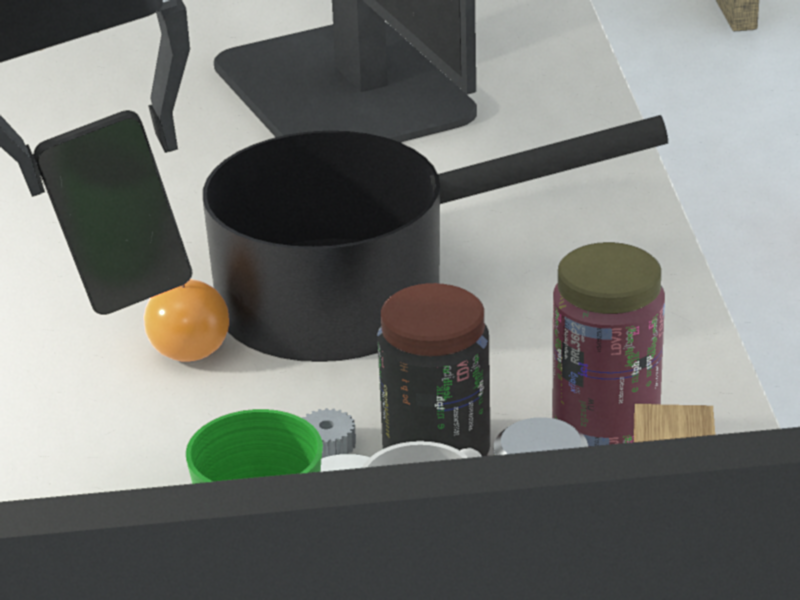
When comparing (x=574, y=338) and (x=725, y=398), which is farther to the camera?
(x=725, y=398)

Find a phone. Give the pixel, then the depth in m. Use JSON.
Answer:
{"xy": [114, 211], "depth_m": 1.340}

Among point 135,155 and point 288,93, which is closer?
point 135,155

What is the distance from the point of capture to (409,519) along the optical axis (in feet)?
2.404

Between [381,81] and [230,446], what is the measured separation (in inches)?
24.40

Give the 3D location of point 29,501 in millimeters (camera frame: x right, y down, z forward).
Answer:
(-125, 68, 734)

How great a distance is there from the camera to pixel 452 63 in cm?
163.7

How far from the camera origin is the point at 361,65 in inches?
72.67

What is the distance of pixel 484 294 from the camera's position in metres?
1.602

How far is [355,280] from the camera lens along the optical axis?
150.0 cm

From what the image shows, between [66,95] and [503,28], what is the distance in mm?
400

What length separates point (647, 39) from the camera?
3.762 m

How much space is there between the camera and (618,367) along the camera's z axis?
134.3cm

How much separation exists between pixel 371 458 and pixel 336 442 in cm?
16.8

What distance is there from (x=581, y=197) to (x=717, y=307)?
0.186 meters

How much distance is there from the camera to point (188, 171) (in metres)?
1.772

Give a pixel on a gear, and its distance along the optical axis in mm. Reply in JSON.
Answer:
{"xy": [334, 431], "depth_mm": 1436}

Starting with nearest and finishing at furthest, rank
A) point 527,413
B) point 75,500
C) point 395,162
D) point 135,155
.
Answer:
point 75,500 → point 135,155 → point 527,413 → point 395,162

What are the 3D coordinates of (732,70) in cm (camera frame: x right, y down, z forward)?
(55.9, -38.6, 365.3)
